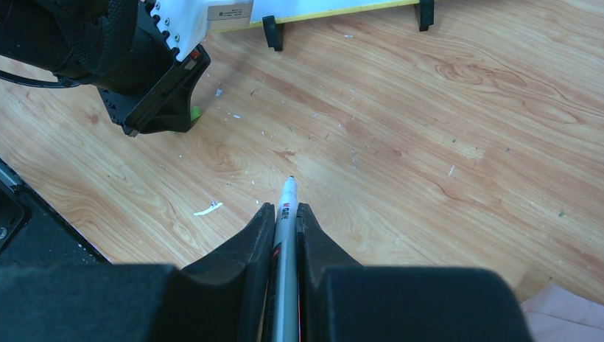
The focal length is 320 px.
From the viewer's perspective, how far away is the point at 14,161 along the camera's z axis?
0.411m

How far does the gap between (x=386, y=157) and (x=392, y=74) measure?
0.090 metres

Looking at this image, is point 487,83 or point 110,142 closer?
point 487,83

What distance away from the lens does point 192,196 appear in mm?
342

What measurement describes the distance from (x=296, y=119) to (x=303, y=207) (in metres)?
0.211

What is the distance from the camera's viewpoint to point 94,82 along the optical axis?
0.749 feet

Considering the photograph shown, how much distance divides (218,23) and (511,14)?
0.939 ft

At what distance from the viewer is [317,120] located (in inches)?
13.04

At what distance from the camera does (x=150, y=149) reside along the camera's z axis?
36.8 centimetres

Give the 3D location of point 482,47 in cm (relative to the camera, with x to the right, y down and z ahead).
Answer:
(17.8, -12.2, 31.2)

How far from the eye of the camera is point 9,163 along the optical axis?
41.2cm

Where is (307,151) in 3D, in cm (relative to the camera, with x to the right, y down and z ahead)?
(0.6, -2.0, 32.6)

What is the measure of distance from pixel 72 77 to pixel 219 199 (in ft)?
0.547

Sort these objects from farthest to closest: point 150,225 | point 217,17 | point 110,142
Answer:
1. point 110,142
2. point 150,225
3. point 217,17

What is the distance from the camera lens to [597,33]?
0.956ft

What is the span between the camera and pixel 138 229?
0.346 metres

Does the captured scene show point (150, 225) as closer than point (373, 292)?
No

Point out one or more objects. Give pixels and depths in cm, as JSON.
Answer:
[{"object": "grey-white marker", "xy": [286, 215], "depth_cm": 12.8}]
